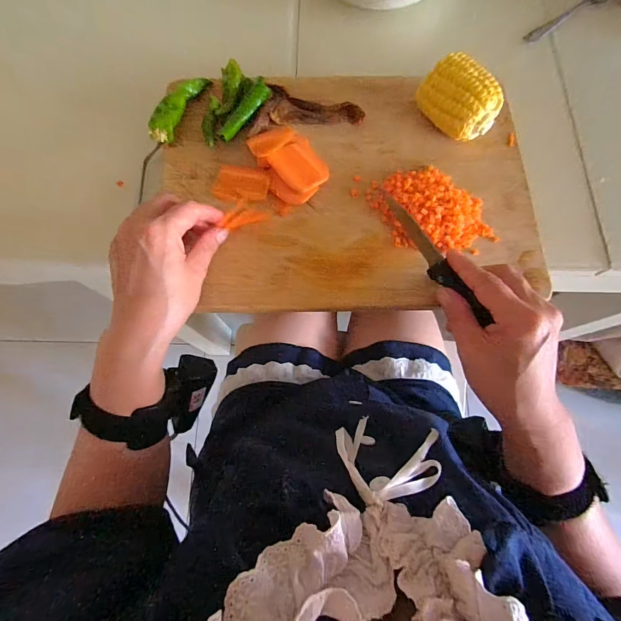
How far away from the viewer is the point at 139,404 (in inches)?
9.96

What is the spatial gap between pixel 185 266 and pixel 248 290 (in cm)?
6.0

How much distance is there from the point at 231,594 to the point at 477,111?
384mm

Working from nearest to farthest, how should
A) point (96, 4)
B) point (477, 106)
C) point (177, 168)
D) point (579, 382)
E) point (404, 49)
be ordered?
point (477, 106) < point (177, 168) < point (404, 49) < point (96, 4) < point (579, 382)

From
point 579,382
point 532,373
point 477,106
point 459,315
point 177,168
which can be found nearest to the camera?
point 532,373

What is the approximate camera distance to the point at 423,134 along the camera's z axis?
341 millimetres

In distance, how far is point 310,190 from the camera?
31.1 centimetres

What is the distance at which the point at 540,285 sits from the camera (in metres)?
0.294

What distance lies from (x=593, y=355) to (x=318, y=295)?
106.5 centimetres

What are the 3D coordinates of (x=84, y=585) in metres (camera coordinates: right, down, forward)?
(-0.157, 0.192, 0.240)

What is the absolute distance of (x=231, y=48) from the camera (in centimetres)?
82.4

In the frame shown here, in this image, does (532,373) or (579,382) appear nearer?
(532,373)

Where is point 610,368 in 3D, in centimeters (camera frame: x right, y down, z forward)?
(84.3, 16.2, 96.6)

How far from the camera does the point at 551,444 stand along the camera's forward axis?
238 millimetres

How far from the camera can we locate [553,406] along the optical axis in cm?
24.1

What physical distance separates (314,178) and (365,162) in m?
0.055

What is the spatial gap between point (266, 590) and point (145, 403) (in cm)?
15.1

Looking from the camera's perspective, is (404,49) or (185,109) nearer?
(185,109)

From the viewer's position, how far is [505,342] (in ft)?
0.763

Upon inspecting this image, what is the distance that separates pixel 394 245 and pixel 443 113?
0.431ft

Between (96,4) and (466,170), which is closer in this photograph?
(466,170)

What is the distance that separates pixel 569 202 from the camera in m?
0.361

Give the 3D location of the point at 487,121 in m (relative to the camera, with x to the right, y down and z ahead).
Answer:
(0.159, -0.170, 0.311)
